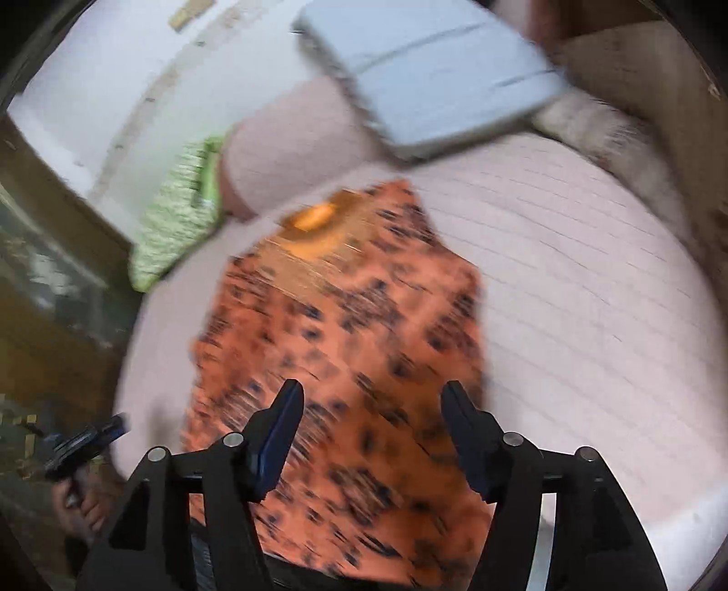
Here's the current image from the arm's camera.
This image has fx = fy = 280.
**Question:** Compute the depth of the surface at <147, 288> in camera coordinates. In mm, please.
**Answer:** 774 millimeters

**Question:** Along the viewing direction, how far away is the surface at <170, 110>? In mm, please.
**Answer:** 604 millimeters

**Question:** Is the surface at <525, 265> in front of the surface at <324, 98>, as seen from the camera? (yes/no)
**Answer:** Yes

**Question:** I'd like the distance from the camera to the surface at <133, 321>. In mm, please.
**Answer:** 1023 millimeters

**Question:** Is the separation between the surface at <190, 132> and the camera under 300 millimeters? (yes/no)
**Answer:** No

